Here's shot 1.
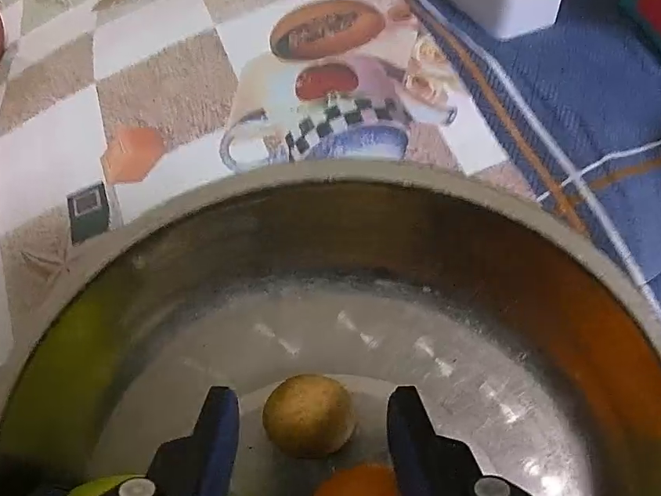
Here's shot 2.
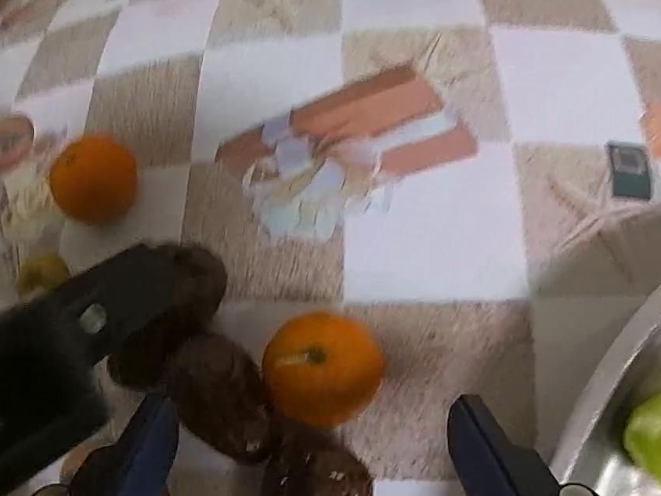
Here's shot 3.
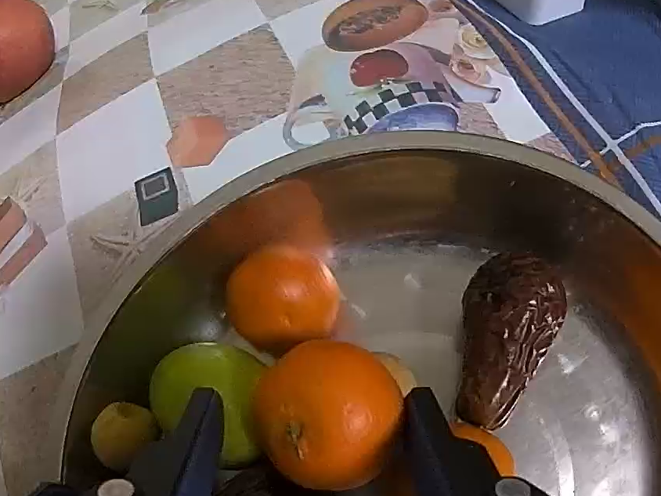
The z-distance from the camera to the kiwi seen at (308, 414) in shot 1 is 132 mm.
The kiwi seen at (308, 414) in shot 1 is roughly 27 mm across.
